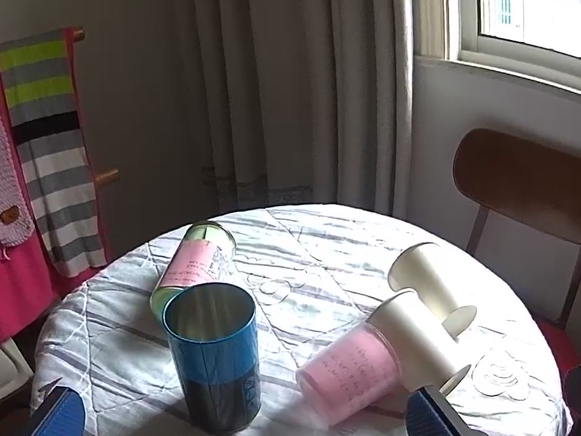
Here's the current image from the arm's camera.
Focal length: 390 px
Before the grasp: does the blue metal cup at pixel (210, 318) fit within a 36 mm grip aperture?
Answer:
No
Distance from the pink cup at pixel (354, 370) to the can at pixel (203, 256) in mm? Tell me briefly.
Answer:
Somewhere around 203 mm.
What's the 3D distance the blue metal cup at pixel (210, 318) to the white paper cup at pixel (422, 270) in mm? Tell me briefly.
Answer:
It comes to 212 mm.
